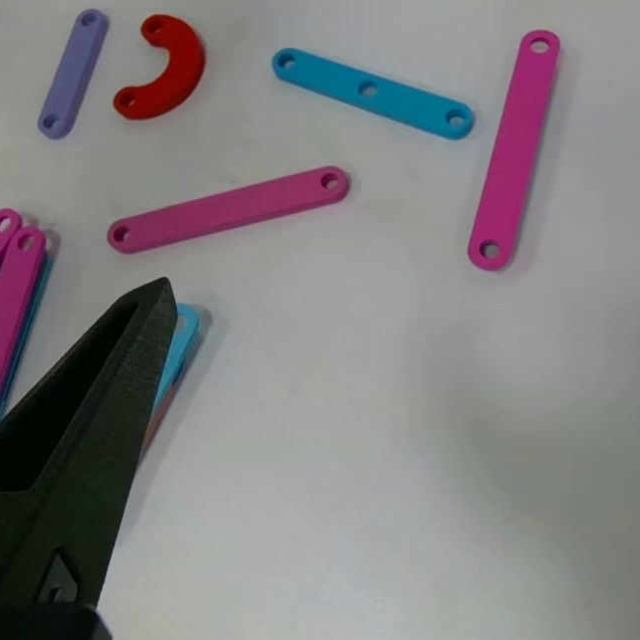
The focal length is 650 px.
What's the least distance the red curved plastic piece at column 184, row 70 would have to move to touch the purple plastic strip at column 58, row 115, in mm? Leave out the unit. 23
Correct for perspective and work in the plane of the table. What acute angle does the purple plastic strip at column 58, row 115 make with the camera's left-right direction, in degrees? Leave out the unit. 77
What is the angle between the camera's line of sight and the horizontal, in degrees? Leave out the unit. 67
